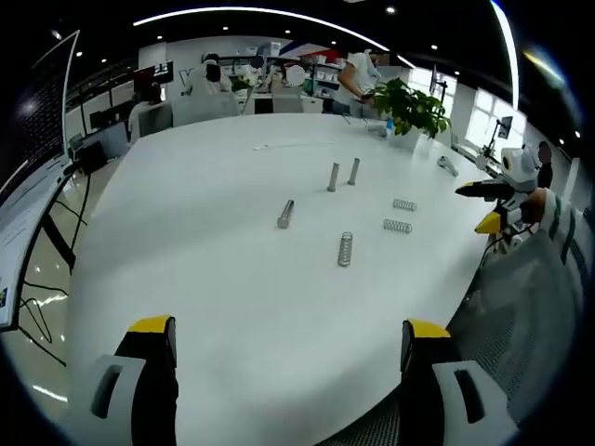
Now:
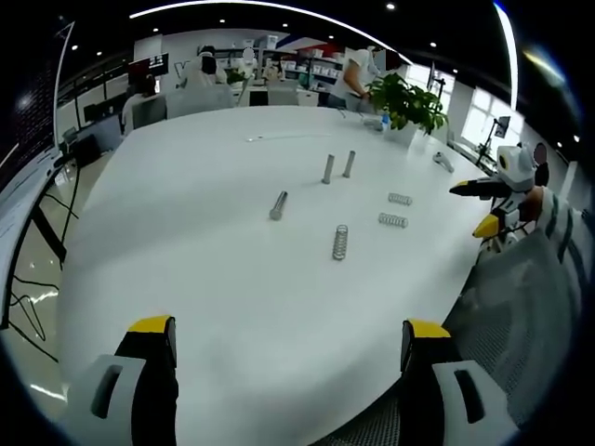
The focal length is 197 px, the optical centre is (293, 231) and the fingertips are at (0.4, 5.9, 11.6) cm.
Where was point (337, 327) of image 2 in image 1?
[341, 333]
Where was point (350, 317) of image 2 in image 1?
[354, 322]
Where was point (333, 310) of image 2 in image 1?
[337, 316]
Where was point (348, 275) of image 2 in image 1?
[352, 282]
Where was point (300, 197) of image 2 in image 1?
[306, 206]
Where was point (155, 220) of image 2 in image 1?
[162, 228]
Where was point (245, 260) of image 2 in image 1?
[252, 268]
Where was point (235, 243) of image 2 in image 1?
[242, 251]
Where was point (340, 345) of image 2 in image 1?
[343, 350]
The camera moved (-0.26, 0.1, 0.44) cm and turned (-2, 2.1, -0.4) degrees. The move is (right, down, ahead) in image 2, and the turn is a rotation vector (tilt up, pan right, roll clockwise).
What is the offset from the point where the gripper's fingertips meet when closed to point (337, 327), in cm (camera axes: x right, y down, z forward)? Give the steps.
In image 1: (341, 333)
Lens distortion: too large to triangulate
Depth by eye: about 17.3 cm
Right of the camera: about 4.3 cm
Down from the camera: about 9.4 cm
Offset = (right, down, depth) - fingertips = (4.3, 9.4, 17.3) - (0.4, 5.9, 11.6) = (3.9, 3.5, 5.7) cm
Would the fingertips close on that exact spot? no
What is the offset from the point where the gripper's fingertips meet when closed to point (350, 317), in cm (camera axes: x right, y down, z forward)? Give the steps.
In image 1: (354, 322)
Lens distortion: too large to triangulate
Depth by eye: about 18.2 cm
Right of the camera: about 5.9 cm
Down from the camera: about 8.7 cm
Offset = (right, down, depth) - fingertips = (5.9, 8.7, 18.2) - (0.4, 5.9, 11.6) = (5.5, 2.8, 6.6) cm
Would the fingertips close on that exact spot? no
